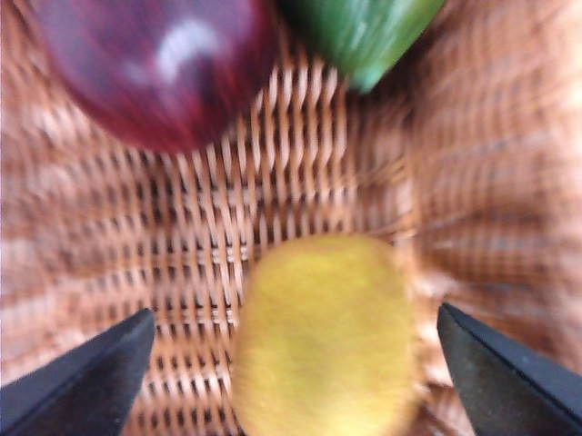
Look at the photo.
Wiping the photo from its left edge toward its right edge, which gets reached sooner, the dark red fruit at <155, 68> or the green fruit at <364, 31>?

The dark red fruit.

To crop the dark red fruit at <155, 68> out of this picture while leaving the green fruit at <364, 31> in, which edge, right or left, should the crop come from?

Left.

